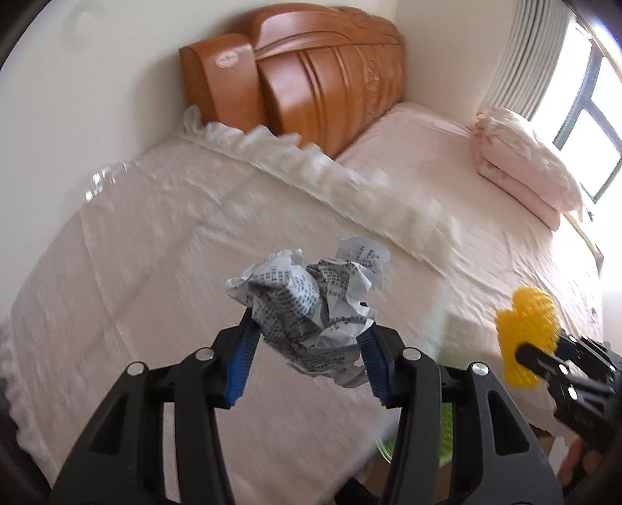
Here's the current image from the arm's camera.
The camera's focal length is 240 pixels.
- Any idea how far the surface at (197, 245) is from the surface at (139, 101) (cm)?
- approx 35.9 cm
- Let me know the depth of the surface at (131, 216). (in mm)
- It's about 291 mm away.
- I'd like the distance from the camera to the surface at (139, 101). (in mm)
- About 316 mm.
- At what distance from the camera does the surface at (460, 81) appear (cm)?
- Roughly 101.0 cm.
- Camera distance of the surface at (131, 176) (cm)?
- Estimated at 34.8 cm.
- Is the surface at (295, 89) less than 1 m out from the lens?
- Yes.
